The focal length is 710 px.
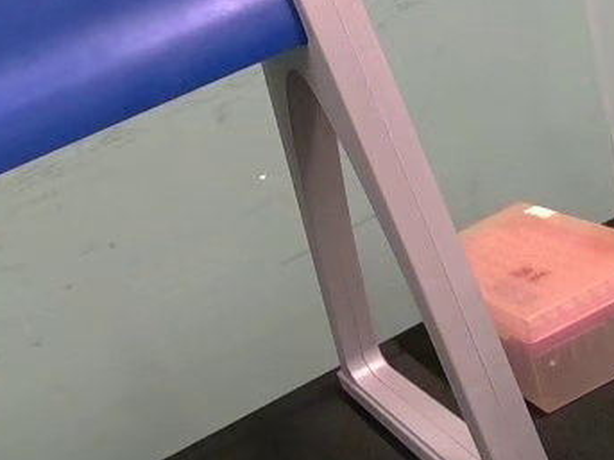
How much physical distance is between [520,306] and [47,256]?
42.5cm

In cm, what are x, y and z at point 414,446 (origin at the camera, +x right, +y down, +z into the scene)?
(4.8, 9.7, 31.5)

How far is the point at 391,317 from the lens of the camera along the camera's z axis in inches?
30.04

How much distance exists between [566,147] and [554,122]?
3.4 centimetres

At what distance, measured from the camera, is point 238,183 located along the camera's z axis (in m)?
0.634

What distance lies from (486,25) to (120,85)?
544 mm

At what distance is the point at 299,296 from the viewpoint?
26.79 inches

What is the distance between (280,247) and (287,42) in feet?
1.408

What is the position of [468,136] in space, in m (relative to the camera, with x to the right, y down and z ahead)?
(0.155, -0.089, 0.722)

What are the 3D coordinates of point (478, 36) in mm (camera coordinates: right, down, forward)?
(158, -178, 700)

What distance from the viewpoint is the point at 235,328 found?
2.188 ft

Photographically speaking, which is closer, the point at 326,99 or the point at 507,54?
the point at 326,99

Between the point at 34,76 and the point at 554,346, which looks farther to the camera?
the point at 554,346

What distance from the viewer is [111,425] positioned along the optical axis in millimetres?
644

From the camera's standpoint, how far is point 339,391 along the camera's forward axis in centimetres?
38.5

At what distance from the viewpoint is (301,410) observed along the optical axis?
1.249 feet

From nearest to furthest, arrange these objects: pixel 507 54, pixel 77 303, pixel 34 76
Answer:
1. pixel 34 76
2. pixel 77 303
3. pixel 507 54

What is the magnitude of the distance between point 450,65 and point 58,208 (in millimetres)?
381

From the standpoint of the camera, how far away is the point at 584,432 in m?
0.295

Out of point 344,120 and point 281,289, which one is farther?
point 281,289

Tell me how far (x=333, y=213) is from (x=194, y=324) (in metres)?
0.367

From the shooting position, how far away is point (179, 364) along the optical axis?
0.655 metres

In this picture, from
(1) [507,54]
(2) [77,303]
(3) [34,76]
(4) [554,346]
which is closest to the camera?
(3) [34,76]
